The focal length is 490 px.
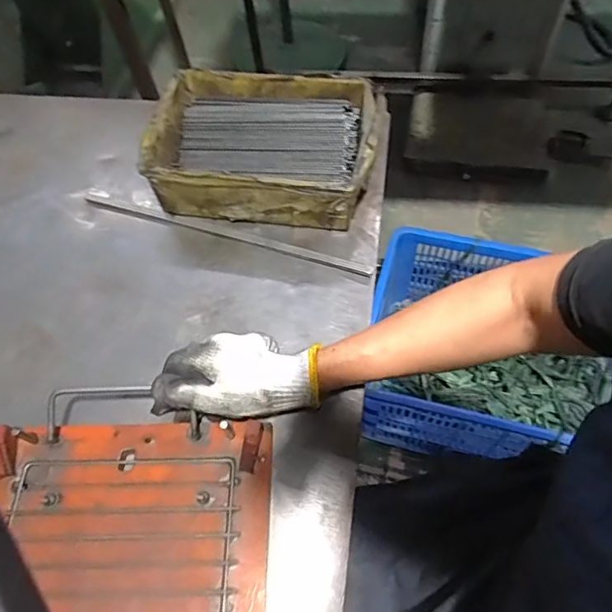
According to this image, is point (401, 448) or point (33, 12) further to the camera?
point (33, 12)

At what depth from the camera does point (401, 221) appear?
1.475m

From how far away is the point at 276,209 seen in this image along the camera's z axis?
544 mm

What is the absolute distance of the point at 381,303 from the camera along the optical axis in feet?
3.597

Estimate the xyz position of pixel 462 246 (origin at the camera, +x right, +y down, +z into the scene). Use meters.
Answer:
(0.337, -0.128, 1.033)

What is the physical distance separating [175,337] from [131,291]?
0.077 m

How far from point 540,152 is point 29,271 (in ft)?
4.690

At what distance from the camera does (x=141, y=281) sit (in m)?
0.536

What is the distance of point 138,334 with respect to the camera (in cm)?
50.9

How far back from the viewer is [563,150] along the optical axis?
4.867 ft

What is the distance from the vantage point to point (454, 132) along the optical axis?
57.70 inches

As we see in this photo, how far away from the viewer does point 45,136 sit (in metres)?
0.674

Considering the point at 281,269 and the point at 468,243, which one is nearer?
the point at 281,269

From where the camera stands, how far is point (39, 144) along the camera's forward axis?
2.192ft

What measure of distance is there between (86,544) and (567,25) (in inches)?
75.59

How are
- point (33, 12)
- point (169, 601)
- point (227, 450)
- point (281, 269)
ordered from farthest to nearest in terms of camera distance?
point (33, 12), point (281, 269), point (227, 450), point (169, 601)

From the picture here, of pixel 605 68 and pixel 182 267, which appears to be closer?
pixel 182 267

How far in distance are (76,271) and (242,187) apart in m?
0.211

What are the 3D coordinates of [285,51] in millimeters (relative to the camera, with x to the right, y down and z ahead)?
(-78, -967, 1861)

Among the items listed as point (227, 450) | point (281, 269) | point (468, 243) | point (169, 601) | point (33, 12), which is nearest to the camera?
point (169, 601)

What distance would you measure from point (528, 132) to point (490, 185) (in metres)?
0.232

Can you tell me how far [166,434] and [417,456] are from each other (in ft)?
2.578

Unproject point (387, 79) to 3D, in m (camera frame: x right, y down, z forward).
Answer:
(0.266, -0.741, 1.589)
